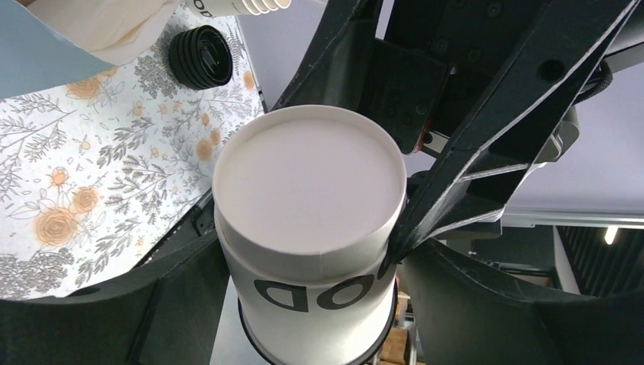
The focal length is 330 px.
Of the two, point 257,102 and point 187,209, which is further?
point 257,102

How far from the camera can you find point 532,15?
4.87 inches

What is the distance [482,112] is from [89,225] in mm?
445

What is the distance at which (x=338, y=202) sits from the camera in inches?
3.66

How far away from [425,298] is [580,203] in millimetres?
869

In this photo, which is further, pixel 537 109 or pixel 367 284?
pixel 537 109

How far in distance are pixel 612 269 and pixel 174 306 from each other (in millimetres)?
3301

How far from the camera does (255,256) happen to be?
0.296 feet

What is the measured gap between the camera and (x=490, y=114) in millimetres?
106

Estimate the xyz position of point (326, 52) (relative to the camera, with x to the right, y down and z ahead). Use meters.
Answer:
(0.001, -0.056, 0.135)

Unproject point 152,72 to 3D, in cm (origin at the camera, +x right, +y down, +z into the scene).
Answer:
(-25.1, -16.6, 47.5)

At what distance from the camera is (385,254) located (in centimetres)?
10.1

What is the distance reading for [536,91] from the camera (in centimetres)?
10.3

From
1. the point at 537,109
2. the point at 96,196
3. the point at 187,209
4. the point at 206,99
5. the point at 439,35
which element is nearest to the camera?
the point at 537,109

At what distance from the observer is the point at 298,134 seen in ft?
0.359

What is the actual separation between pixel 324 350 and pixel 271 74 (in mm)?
752

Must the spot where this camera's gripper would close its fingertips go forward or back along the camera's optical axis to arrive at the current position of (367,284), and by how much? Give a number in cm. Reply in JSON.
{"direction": "back", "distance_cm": 4.7}

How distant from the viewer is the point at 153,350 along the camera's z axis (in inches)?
2.91

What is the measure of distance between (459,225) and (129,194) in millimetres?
445

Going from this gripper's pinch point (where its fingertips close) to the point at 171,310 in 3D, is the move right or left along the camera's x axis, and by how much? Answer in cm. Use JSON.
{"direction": "left", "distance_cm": 3.7}

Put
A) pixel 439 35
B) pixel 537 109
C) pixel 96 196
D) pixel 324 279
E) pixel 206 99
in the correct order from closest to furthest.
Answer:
pixel 324 279
pixel 537 109
pixel 439 35
pixel 96 196
pixel 206 99

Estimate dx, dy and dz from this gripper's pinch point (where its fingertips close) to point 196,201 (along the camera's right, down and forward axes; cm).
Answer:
(-21.7, 0.9, 41.2)

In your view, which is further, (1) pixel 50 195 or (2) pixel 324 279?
(1) pixel 50 195

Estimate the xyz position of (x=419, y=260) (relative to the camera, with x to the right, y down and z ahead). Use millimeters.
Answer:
(34, 26, 116)

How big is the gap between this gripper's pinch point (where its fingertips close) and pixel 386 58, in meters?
0.091

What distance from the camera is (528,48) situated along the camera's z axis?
10.6 centimetres

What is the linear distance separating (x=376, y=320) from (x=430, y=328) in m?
0.029
